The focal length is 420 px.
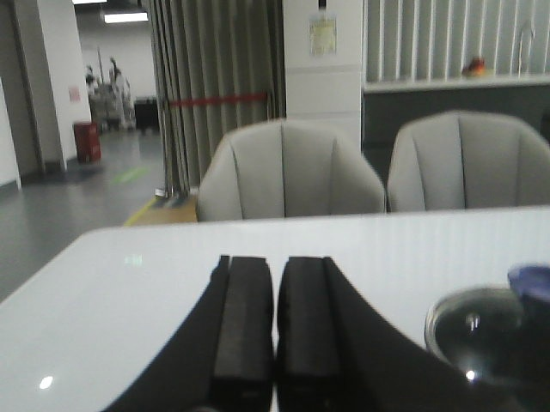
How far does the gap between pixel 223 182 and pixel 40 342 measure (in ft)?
2.079

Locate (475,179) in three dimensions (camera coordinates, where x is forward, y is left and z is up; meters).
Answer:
(1.176, -0.554, 0.020)

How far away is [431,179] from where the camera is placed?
116.3 centimetres

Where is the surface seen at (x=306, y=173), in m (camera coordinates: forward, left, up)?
(1.159, -0.084, 0.036)

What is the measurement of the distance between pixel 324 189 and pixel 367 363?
107.9 cm

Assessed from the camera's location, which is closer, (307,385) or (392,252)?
(307,385)

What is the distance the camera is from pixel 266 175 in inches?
45.53

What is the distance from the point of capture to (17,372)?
0.447 meters

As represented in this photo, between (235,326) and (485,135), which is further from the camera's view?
(485,135)

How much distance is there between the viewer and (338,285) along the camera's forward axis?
0.100 m

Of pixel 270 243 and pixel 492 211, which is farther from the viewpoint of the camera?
pixel 492 211

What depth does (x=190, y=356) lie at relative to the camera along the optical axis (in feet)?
0.248

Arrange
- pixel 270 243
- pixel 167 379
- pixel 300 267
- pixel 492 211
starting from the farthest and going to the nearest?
pixel 492 211
pixel 270 243
pixel 300 267
pixel 167 379

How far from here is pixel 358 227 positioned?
2.690ft

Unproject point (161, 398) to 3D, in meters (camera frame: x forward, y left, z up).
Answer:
(0.065, 0.018, -0.033)

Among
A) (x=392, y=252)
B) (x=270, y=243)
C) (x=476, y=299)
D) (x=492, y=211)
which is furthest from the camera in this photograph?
(x=492, y=211)

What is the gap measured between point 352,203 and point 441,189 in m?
0.267

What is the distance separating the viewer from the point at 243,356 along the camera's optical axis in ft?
0.254

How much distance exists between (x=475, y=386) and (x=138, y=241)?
755mm

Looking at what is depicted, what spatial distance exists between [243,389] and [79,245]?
75.0 cm

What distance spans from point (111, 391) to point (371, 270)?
387 millimetres

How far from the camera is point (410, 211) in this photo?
1.103 meters

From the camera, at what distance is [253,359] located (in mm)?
77
